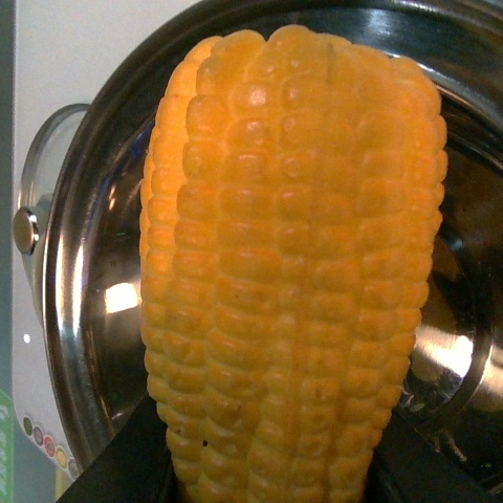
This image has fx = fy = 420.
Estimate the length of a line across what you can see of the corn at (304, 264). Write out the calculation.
True size ≈ 4.6 cm
Edge pixels: (141, 263), (429, 265)
Size in pixels = √((429 − 141)² + (265 − 263)²) = 288 px
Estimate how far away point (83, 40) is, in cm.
39.8
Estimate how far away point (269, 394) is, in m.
0.06
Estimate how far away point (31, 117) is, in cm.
46.4
